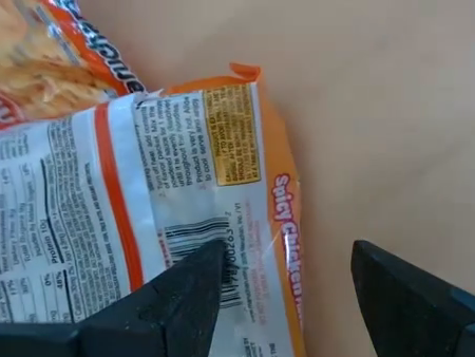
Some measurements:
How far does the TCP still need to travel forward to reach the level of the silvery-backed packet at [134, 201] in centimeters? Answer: 0.8 cm
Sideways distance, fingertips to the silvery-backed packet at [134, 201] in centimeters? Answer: 4.9 cm to the left
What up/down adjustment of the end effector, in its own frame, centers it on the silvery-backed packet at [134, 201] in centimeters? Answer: 1.5 cm up
